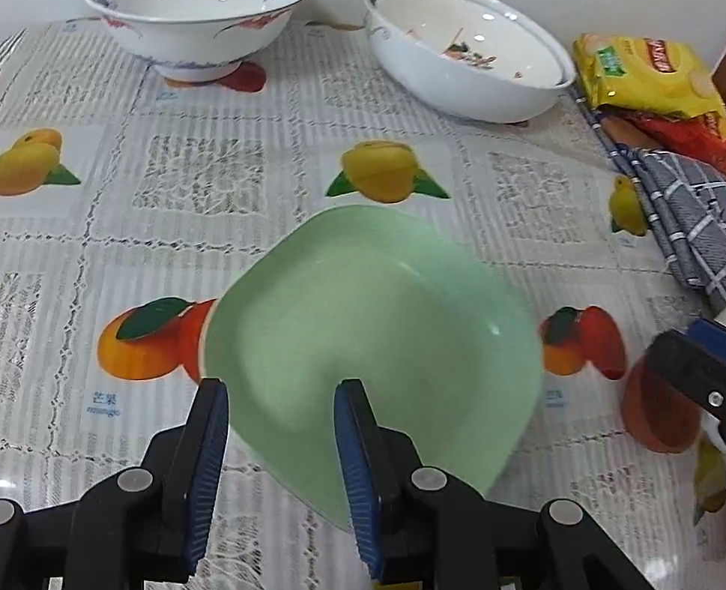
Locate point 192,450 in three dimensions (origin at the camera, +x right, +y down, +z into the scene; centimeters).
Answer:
(-3.2, 3.1, 8.2)

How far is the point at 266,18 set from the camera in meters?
0.265

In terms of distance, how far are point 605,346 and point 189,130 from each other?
1.064 ft

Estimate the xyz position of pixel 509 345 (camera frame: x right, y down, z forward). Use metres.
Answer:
(0.076, 0.026, 0.230)

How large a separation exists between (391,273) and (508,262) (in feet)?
0.324

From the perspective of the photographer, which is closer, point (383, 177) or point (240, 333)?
point (240, 333)

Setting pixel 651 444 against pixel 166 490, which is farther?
pixel 651 444

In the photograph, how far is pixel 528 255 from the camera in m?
0.307

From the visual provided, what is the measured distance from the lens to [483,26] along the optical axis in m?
0.406

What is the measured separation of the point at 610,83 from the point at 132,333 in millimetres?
493

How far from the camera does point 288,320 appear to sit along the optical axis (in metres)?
0.221

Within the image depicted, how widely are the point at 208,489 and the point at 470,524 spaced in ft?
0.159

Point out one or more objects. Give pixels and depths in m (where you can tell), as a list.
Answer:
- grey checked cloth (715, 228)
- blue-patterned bowl (198, 7): 0.345 m
- white bowl (468, 52): 0.418 m
- green squarish plate (378, 340): 0.230 m

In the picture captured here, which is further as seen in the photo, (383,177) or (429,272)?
(383,177)

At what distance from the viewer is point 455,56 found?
1.341ft

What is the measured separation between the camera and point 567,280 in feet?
1.000

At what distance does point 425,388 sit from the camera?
0.739ft

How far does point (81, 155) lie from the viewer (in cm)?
25.8
